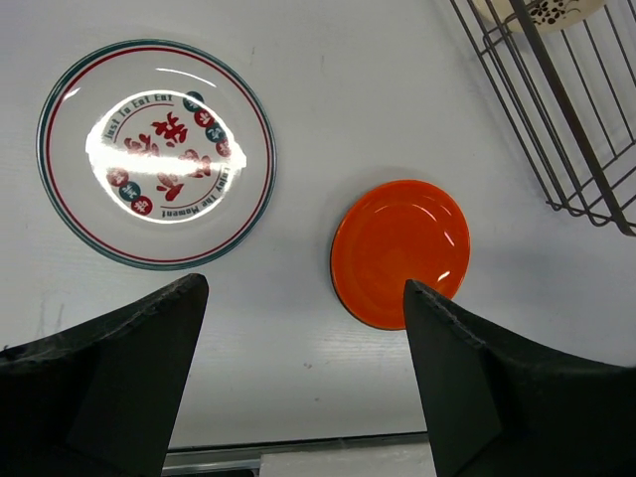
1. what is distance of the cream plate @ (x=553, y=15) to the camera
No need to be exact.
The depth is 0.35 m.
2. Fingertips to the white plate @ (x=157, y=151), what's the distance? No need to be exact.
The gap is 0.23 m.
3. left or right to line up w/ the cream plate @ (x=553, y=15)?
Going by the photo, right.
